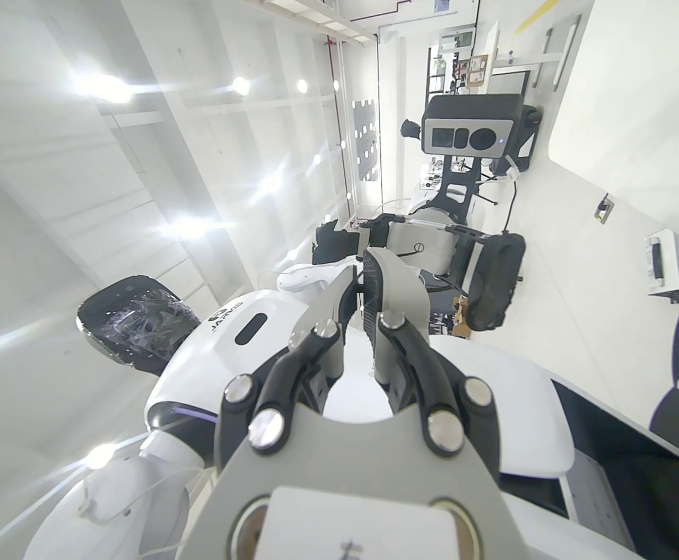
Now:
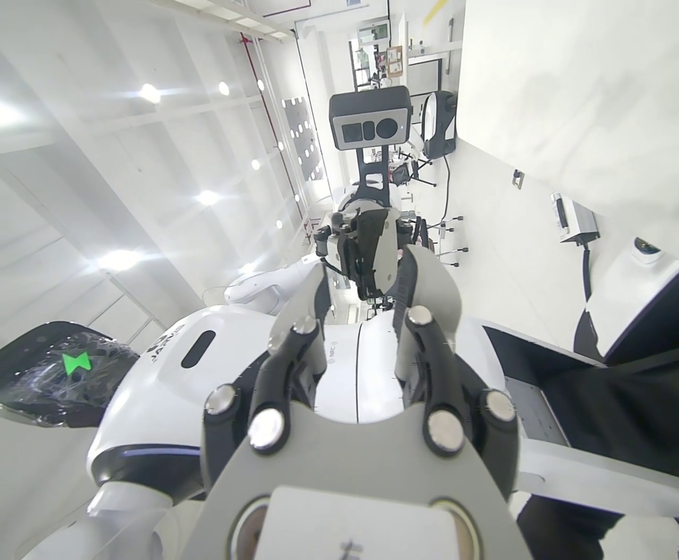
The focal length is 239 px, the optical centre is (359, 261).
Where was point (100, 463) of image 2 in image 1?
[155, 411]
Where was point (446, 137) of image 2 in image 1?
[520, 154]
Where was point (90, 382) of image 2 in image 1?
[158, 335]
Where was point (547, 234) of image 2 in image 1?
[632, 282]
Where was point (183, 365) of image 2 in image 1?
[237, 341]
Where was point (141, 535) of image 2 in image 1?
[176, 487]
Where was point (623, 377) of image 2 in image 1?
out of view
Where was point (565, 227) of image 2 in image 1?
[659, 278]
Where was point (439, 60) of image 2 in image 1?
[526, 72]
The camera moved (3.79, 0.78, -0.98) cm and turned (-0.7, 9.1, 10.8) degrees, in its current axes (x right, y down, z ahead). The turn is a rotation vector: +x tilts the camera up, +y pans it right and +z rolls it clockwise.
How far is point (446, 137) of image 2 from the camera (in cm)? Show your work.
In image 1: (520, 154)
Lens distortion: small
Corrected for the turn = (520, 154) rotated by (0.7, -9.1, -10.8) degrees = (450, 136)
Shift in x = 450 − 446 = 4 px, too small to triangulate
Estimated depth ≈ 285.9 cm
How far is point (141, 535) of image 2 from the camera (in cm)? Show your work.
In image 1: (176, 487)
Lens distortion: too large to triangulate
Estimated depth ≈ 29.8 cm
